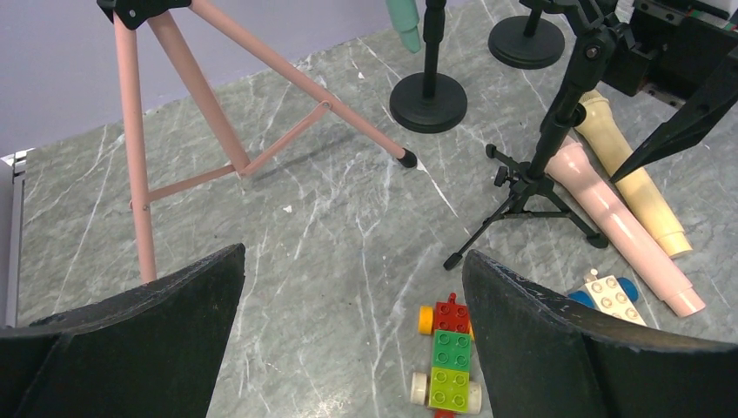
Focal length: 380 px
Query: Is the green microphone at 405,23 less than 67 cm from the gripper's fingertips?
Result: Yes
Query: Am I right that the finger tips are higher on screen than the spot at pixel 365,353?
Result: Yes.
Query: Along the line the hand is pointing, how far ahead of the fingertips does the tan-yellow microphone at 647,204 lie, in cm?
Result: 18.9 cm from the fingertips.
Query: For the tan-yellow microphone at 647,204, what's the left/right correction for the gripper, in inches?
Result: Probably 12.3 in right.
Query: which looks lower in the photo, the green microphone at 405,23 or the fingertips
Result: The fingertips are lower in the photo.
